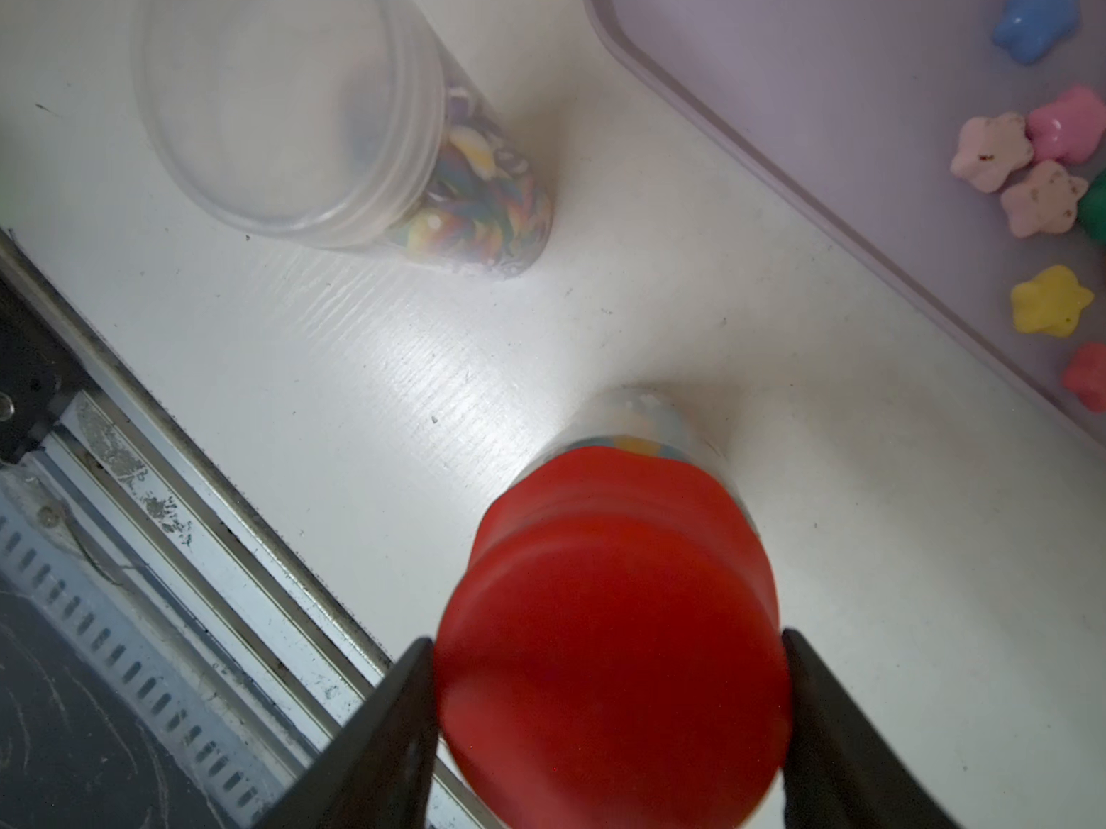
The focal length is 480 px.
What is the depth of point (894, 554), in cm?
20.1
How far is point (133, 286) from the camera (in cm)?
22.8
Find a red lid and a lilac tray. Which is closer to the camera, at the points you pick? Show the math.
Red lid: at (611, 667), depth ≈ 7.6 cm
Lilac tray: at (833, 76), depth ≈ 17.8 cm
Compare the depths: 7.6 < 17.8
Answer: red lid
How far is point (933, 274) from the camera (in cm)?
18.2
